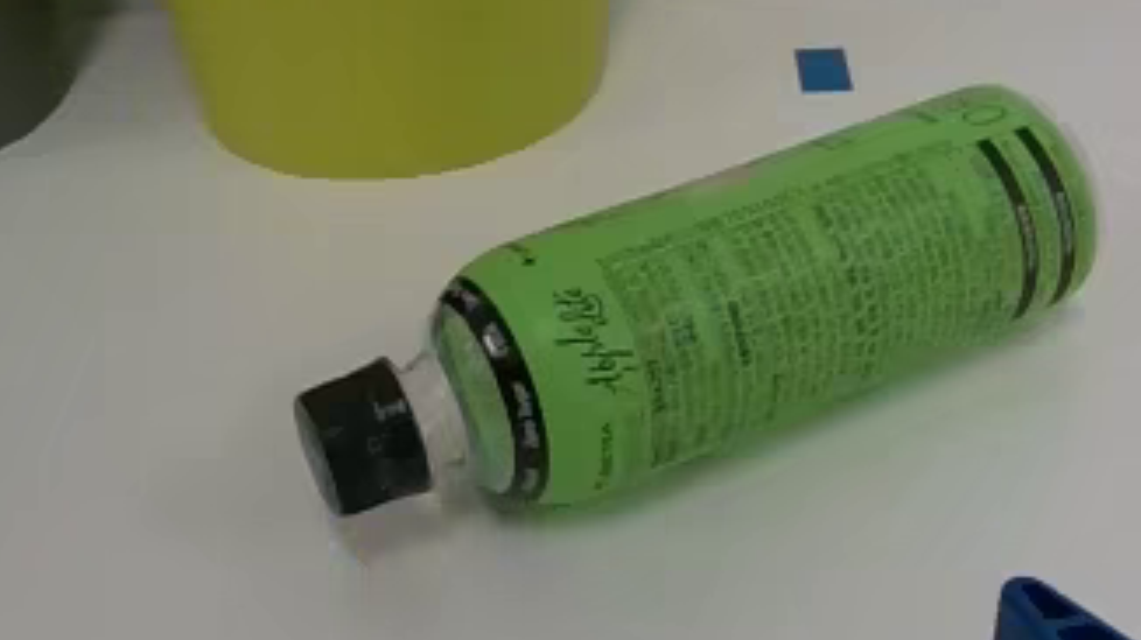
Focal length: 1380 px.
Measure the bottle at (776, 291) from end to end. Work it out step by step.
Real size ≈ 20.4 cm
Opposite edges: (308, 459), (1086, 181)
Size in the image = √((1086 - 308)² + (459 - 181)²) = 826 px
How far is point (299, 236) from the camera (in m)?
0.46
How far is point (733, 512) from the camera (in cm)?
32.7
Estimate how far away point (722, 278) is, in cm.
31.3
